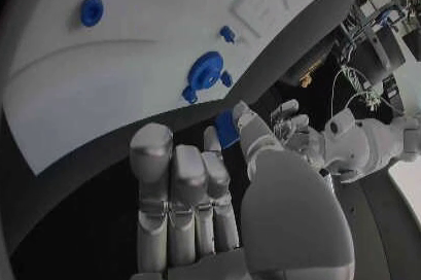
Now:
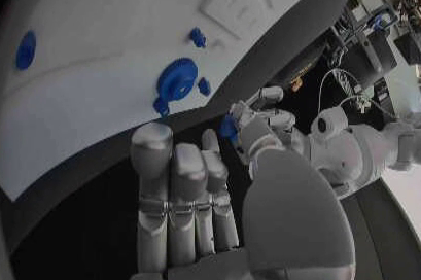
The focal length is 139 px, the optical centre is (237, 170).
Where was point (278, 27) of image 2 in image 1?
[292, 26]
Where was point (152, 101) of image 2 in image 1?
[183, 89]
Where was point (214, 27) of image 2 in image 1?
[240, 25]
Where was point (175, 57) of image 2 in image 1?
[206, 50]
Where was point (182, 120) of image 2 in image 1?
[202, 112]
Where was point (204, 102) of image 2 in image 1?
[225, 93]
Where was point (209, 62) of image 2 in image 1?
[233, 56]
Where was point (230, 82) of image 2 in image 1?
[246, 77]
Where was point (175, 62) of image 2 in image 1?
[206, 54]
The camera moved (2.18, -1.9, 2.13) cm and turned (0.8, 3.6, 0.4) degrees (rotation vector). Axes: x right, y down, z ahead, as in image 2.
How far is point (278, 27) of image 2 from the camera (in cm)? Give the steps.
Match in image 1: (292, 26)
Lens distortion: too large to triangulate
Depth ≈ 23.2 cm
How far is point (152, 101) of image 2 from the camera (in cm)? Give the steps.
Match in image 1: (183, 89)
Lens distortion: too large to triangulate
Depth ≈ 17.0 cm
